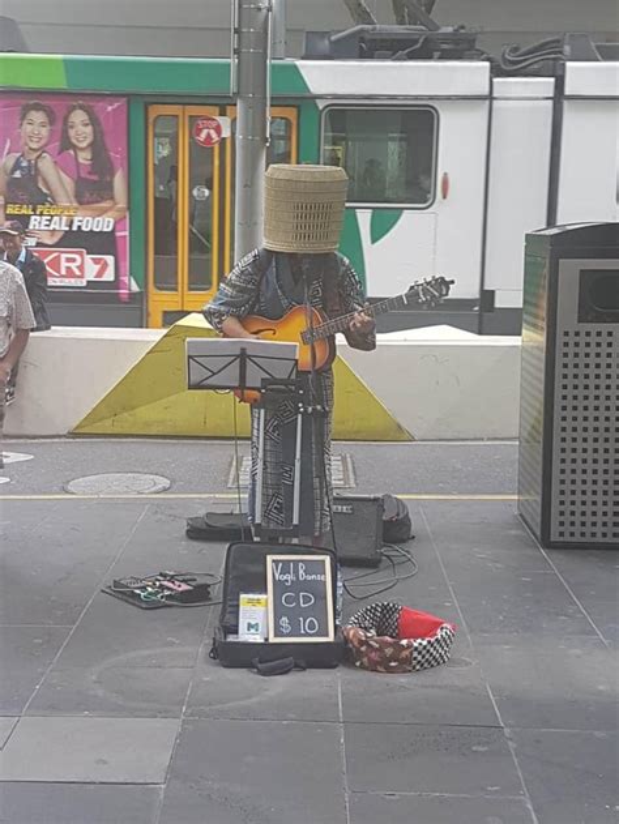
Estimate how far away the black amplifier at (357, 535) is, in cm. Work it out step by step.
Endpoints: (356, 494), (356, 566)
Physical size ≈ 39.4 cm
Apparent size = 566 − 494 = 72 px
Focal length ≈ 1160 px
Depth = focal length × physical size ÷ apparent size = 1160 × 39.4 ÷ 72 = 634.8 cm
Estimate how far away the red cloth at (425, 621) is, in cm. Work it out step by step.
Endpoints: (397, 623), (453, 626)
Physical size ≈ 24.3 cm
Apparent size = √((453 − 397)² + (626 − 623)²) = 56 px
Depth = focal length × physical size ÷ apparent size = 1160 × 24.3 ÷ 56 = 503.4 cm
